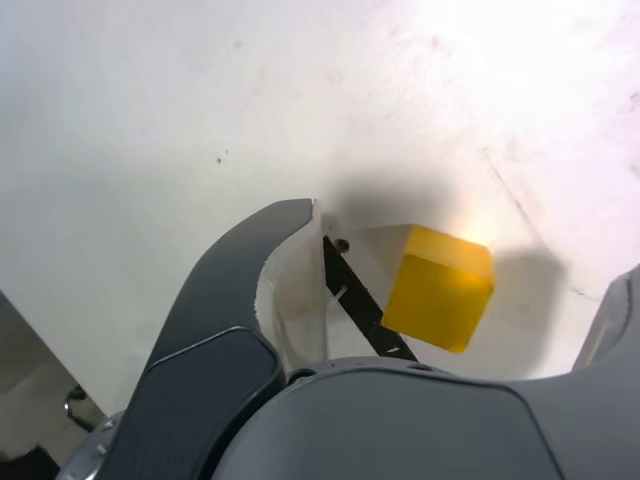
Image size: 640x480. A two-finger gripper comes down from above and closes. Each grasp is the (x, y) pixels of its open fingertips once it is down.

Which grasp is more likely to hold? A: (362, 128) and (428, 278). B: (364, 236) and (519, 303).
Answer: B

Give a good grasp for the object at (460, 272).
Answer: [[378, 256], [498, 297]]

